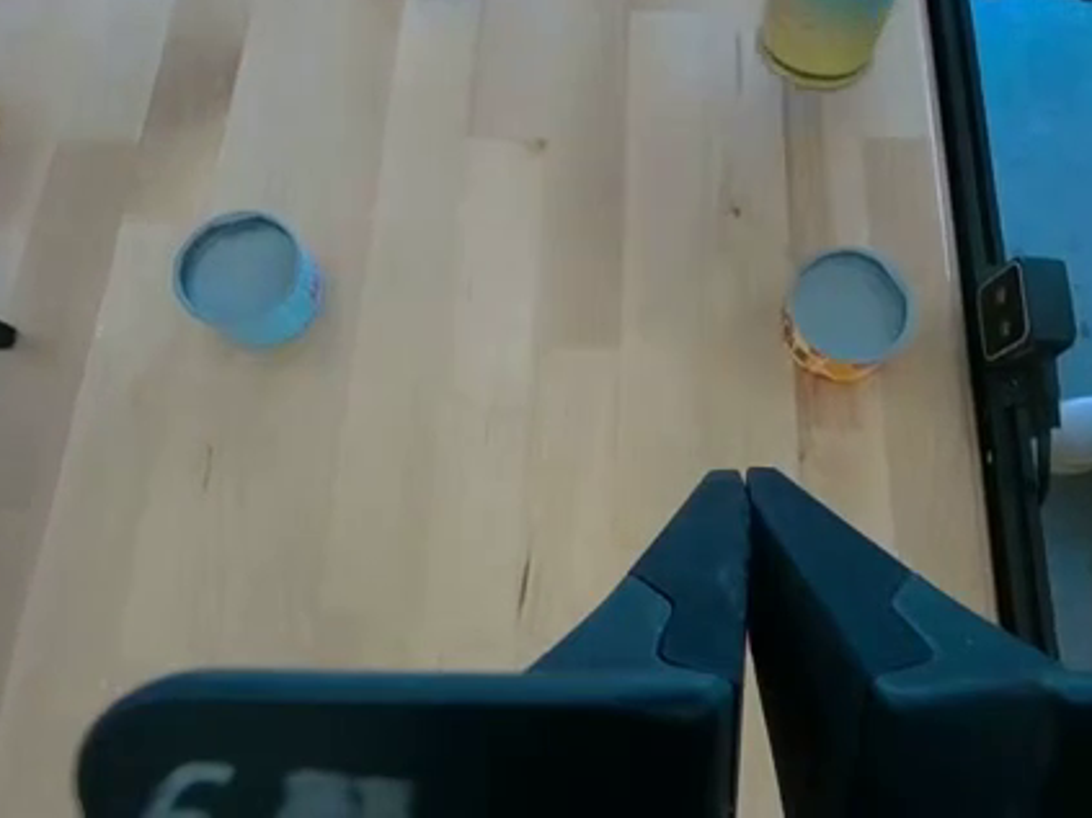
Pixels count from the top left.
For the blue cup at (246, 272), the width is 0.073 meters.
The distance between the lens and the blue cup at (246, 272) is 0.433 meters.
